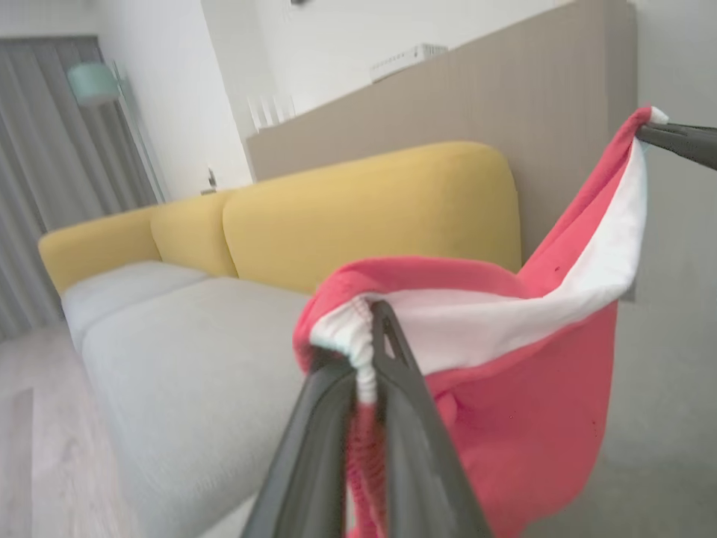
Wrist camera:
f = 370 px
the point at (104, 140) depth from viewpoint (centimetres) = 298.3
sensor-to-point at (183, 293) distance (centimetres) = 130.4
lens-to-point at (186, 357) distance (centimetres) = 77.3
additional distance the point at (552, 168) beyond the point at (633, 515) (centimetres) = 55.4
